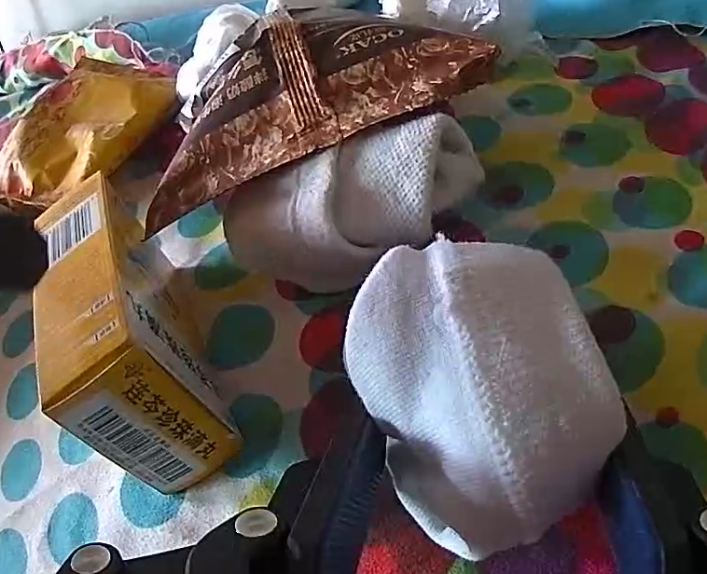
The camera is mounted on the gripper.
What depth would a depth sensor at the camera report for the spot at (375, 451)? A rough figure will do. Tell me briefly. Close to 104 mm.
what depth is the spot at (229, 76) at
A rough figure will do. Tell me briefly. 174 mm or so.
Is it the case that the spot at (29, 236) is closer to the camera than the spot at (51, 185)? Yes
distance from camera to the spot at (120, 403)? A rough figure will do. Tell me briefly. The spot at (120, 403) sits about 121 mm away.
How far is the spot at (309, 181) to the spot at (120, 403)? A rough figure will do. Tell me briefly. Somewhere around 75 mm.
Next: the spot at (309, 181) or the spot at (214, 538), which is closer to the camera? Tell me briefly. Should be the spot at (214, 538).
How far do you reckon the spot at (51, 185) is from the spot at (229, 76)? A rough figure will do. Tell me briefly. About 129 mm apart.
